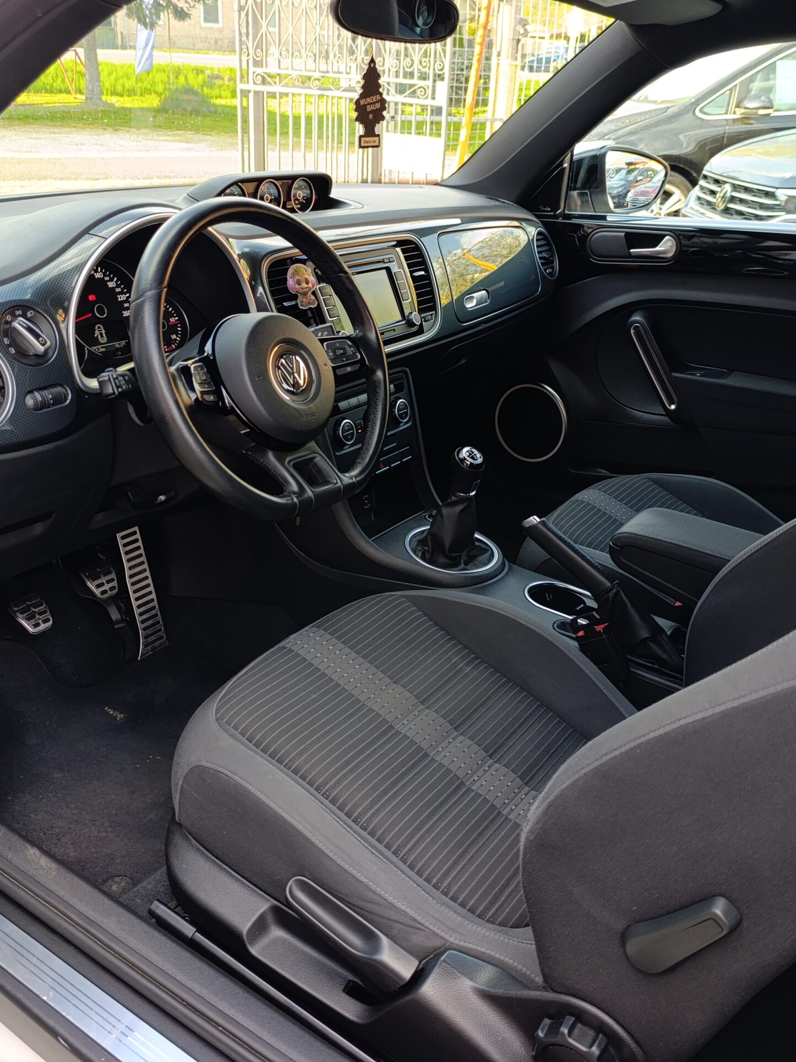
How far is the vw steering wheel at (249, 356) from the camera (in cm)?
108.0
